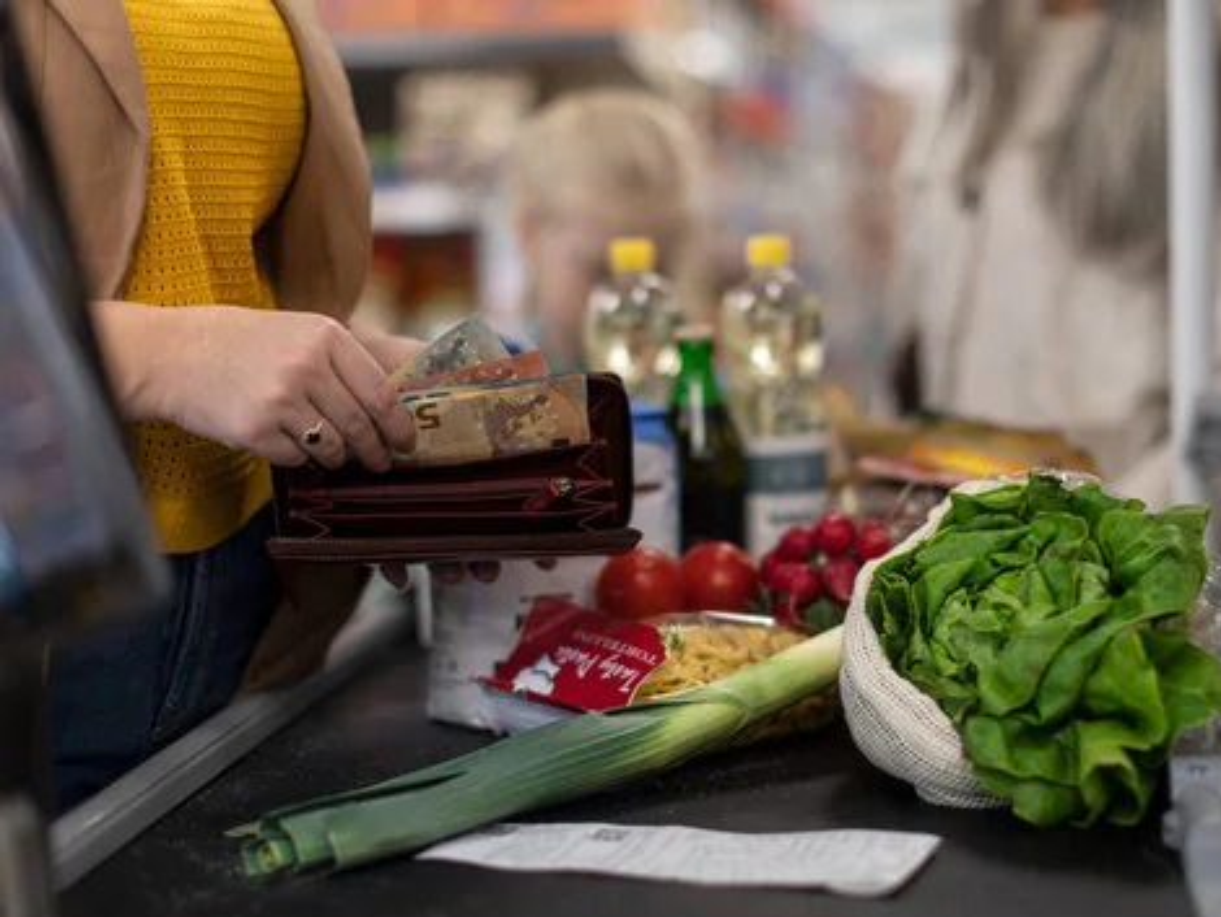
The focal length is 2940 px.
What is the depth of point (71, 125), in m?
1.563
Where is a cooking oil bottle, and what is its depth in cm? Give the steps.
Position in the image: (778, 393)
Edges: (765, 235), (778, 541)
Span in the image = √((778 - 765)² + (541 - 235)²) = 306 px
Physical span ≈ 23.0 cm
Depth = focal length · physical span / span in the image = 2940 · 23.0 / 306 = 221.0 cm
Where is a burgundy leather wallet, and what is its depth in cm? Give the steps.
Position in the image: (471, 502)
Edges: (271, 539), (632, 479)
Span in the image = √((632 - 271)² + (539 - 479)²) = 366 px
Physical span ≈ 20.0 cm
Depth = focal length · physical span / span in the image = 2940 · 20.0 / 366 = 160.7 cm
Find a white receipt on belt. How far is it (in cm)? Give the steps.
Position in the image: (705, 855)
Edges: (419, 855), (928, 861)
Span in the image = √((928 - 419)² + (861 - 855)²) = 509 px
Physical span ≈ 24.8 cm
Depth = focal length · physical span / span in the image = 2940 · 24.8 / 509 = 143.2 cm
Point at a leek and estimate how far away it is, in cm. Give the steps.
Position in the image: (533, 770)
Edges: (248, 863), (835, 671)
Span in the image = √((835 - 248)² + (863 - 671)²) = 618 px
Physical span ≈ 31.4 cm
Depth = focal length · physical span / span in the image = 2940 · 31.4 / 618 = 149.4 cm
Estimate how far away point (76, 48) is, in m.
1.562
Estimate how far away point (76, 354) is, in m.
1.134
